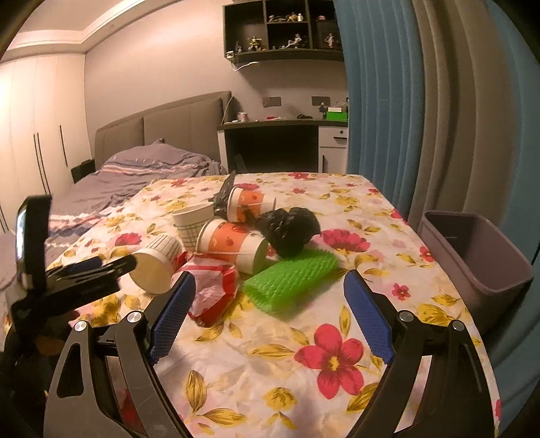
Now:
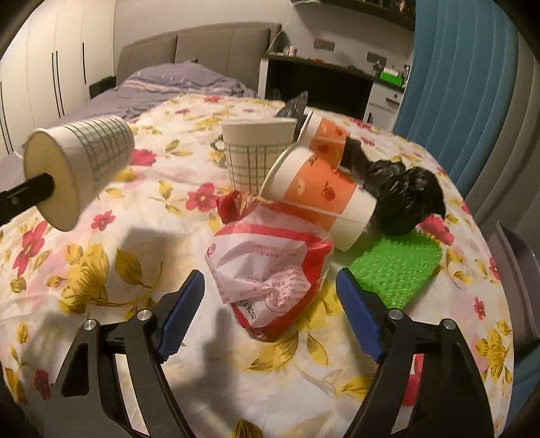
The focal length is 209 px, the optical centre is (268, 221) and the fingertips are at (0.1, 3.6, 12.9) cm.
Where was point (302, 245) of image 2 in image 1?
[219, 273]
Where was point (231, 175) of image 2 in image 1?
[182, 243]
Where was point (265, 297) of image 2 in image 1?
[196, 298]
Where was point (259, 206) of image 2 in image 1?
[193, 257]
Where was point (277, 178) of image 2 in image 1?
[203, 240]
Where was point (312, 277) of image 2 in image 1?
[229, 290]
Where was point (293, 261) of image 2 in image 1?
[215, 282]
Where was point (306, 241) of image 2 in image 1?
[221, 271]
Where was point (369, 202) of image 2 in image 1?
[256, 241]
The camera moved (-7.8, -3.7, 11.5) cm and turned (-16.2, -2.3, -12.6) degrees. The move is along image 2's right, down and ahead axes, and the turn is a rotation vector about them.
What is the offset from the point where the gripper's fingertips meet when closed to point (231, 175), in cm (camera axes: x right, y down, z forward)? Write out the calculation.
In image 1: (182, 243)
Lens distortion: too large to triangulate
Depth by eye ≈ 17.1 cm
Right of the camera = (x - centre x) · depth / focal length = (231 - 268) · 17.1 / 209 = -3.0 cm
Down from the camera = (y - centre y) · depth / focal length = (175 - 221) · 17.1 / 209 = -3.8 cm
From the fingertips = (right, down, depth) - fingertips = (-3.0, -3.8, 17.1) - (0.1, 3.6, 12.9) = (-3.1, -7.4, 4.2) cm
Would the fingertips close on that exact spot? no
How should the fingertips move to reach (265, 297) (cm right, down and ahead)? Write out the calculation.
In image 1: (196, 298)
Lens distortion: too large to triangulate
Depth by eye ≈ 11.0 cm
Right of the camera ≈ -0.2 cm
Down from the camera ≈ 4.2 cm
From the fingertips = (right, down, depth) - fingertips = (-0.2, 4.2, 11.0) - (0.1, 3.6, 12.9) = (-0.3, 0.6, -1.9) cm
Would the fingertips close on that exact spot? yes
